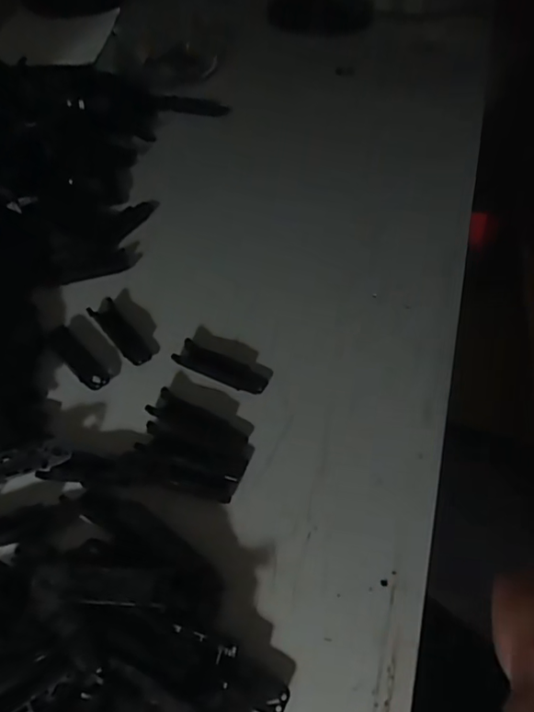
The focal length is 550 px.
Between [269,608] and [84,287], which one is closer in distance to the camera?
[269,608]

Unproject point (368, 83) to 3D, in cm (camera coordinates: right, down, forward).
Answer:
(15.0, -40.4, 81.4)

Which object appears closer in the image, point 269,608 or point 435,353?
point 269,608

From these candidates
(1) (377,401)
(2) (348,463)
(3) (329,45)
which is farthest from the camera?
(3) (329,45)

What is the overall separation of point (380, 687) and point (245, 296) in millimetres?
258

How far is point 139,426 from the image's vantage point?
340mm

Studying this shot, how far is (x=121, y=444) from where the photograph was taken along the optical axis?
1.068 ft

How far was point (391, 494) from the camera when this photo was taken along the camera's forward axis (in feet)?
1.007

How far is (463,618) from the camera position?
426 mm

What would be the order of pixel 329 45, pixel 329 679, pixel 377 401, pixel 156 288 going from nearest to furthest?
1. pixel 329 679
2. pixel 377 401
3. pixel 156 288
4. pixel 329 45

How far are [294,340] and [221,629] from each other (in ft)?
0.635

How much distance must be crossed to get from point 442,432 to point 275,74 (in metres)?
0.765

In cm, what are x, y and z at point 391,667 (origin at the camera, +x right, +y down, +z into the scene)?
(5.7, 14.3, 25.0)

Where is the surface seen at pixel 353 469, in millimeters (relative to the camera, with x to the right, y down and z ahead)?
(50, 66, 317)

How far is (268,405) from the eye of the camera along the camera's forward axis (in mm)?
347

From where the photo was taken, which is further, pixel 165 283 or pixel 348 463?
pixel 165 283

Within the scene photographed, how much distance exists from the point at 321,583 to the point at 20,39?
36.27 inches

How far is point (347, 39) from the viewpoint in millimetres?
751

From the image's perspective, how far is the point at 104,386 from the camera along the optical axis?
35.8cm

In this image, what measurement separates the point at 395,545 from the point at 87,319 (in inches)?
10.28

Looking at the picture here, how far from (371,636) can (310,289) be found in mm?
236

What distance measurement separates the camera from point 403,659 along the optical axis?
25.2cm

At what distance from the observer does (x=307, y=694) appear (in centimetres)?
24.5
